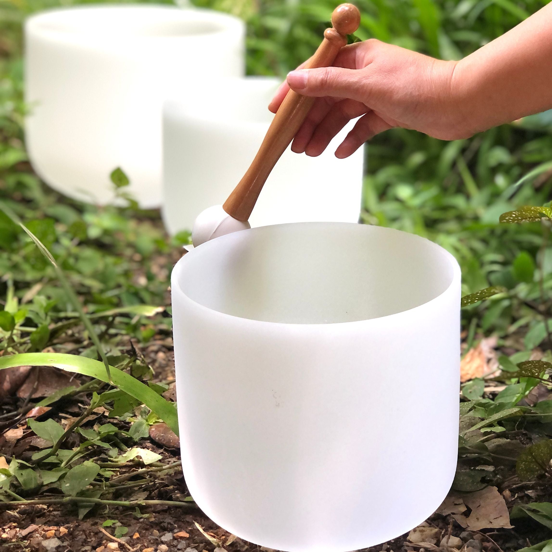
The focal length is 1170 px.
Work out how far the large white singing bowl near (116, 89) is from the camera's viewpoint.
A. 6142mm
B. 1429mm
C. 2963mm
B
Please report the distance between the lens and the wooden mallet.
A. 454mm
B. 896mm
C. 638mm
B
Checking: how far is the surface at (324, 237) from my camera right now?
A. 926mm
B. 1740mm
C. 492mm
A
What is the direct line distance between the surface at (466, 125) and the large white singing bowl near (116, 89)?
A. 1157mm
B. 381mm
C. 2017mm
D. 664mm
D
